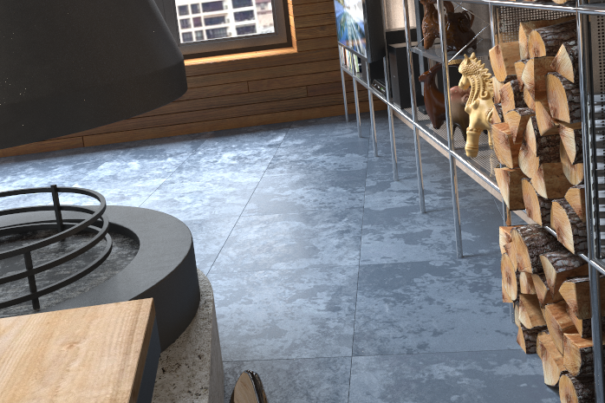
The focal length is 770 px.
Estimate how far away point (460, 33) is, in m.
2.930
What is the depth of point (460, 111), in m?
2.933
